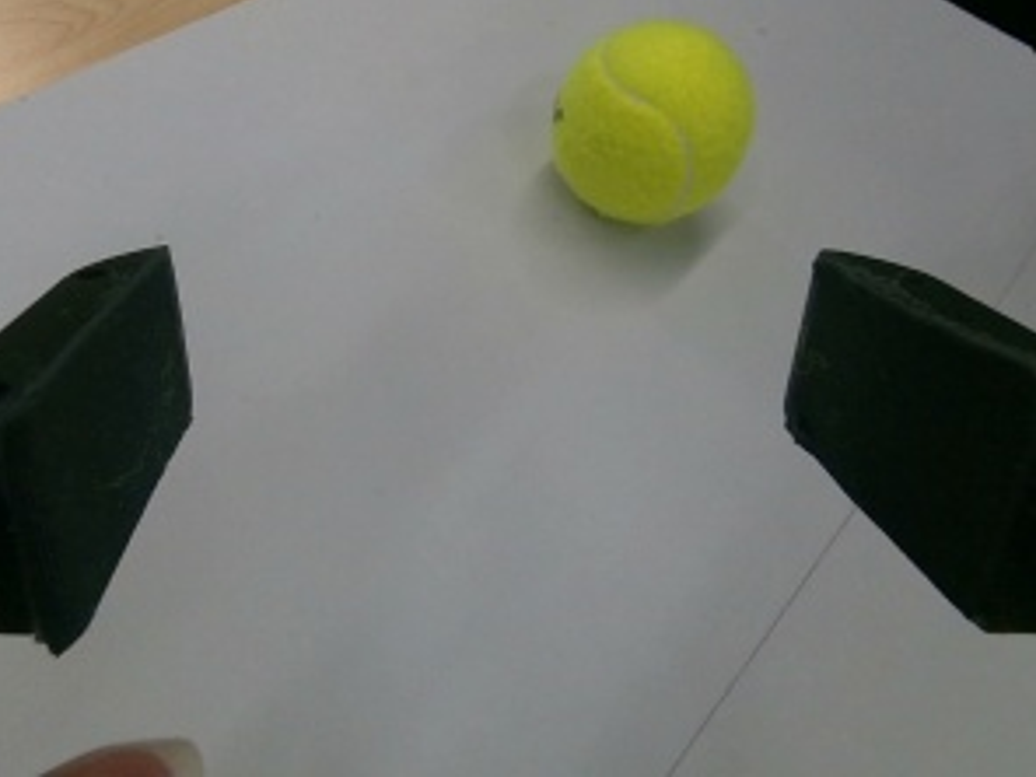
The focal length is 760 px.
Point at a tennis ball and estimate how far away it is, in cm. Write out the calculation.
Location: (656, 106)
Opposite edges: (580, 194), (726, 48)
Apparent size = √((726 − 580)² + (194 − 48)²) = 206 px
True size ≈ 6.4 cm
Depth = focal length × true size ÷ apparent size = 760 × 6.4 ÷ 206 = 23.6 cm
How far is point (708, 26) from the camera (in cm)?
35.6
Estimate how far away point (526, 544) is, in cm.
21.0
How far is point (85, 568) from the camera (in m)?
0.08
